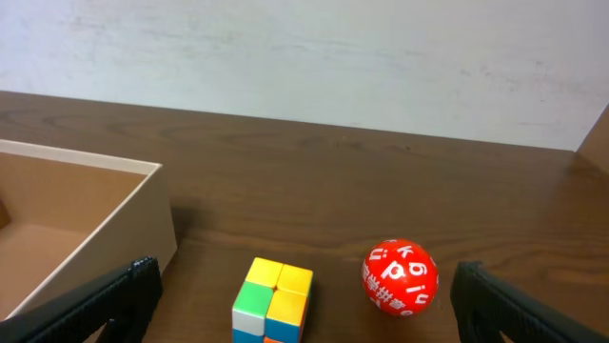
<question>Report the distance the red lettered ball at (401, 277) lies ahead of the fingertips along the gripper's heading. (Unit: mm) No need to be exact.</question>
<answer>113</answer>
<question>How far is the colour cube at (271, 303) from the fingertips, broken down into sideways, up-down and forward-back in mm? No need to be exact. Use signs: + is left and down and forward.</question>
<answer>(+21, +104, +86)</answer>
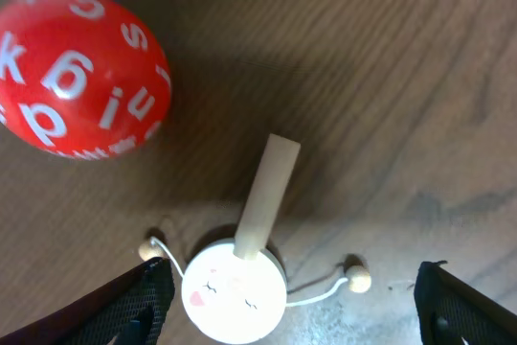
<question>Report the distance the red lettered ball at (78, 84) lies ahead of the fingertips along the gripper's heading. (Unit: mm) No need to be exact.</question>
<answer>29</answer>
